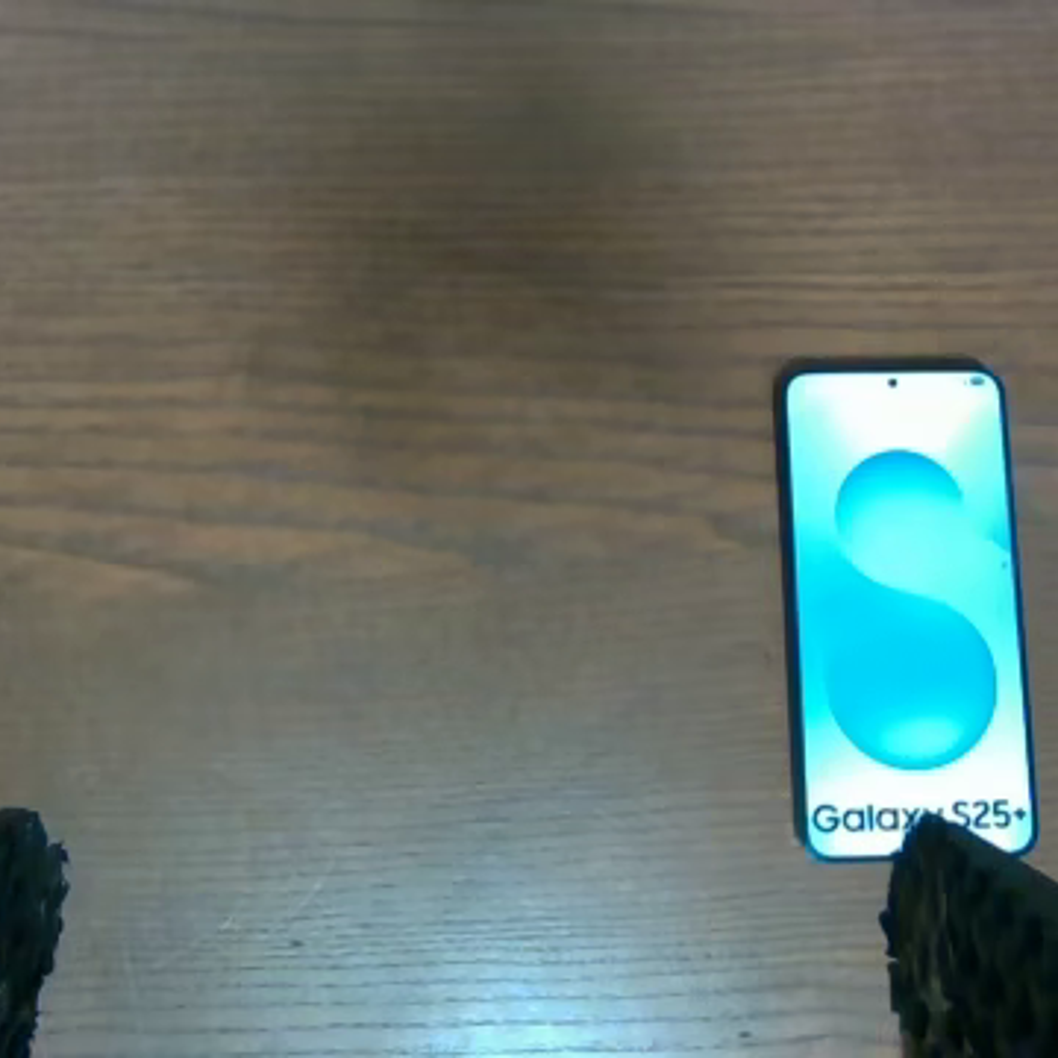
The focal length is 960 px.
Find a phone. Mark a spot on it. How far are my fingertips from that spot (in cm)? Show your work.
Where the fingertips would meet: pixel (473, 868), depth ≈ 9.5 cm
Phone: pixel (903, 601), depth ≈ 30.4 cm
Ahead = object depth − fingertip depth = 30.4 − 9.5 = 20.9 cm
Right of the fingertips ≈ 13.5 cm
Down from the fingertips ≈ -1.1 cm
Distance = √(ahead² + right² + down²) = √(20.9² + 13.5² + (-1.1)²) = 24.9 cm
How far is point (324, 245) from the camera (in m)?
0.320
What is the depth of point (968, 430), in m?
0.311
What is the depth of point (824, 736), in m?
0.299
